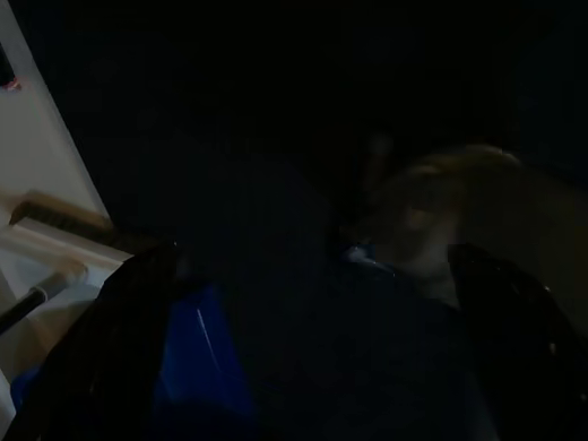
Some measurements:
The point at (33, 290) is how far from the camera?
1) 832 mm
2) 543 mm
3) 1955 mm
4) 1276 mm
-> 2
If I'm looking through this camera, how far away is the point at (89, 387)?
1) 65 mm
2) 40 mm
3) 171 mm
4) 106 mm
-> 1
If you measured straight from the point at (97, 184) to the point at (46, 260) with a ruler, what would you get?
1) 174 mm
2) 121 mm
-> 2
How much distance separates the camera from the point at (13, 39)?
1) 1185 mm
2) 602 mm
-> 2
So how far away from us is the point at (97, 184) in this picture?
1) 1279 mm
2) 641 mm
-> 2
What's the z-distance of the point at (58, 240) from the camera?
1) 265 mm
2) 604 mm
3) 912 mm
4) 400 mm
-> 2
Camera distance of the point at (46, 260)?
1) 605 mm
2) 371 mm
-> 1
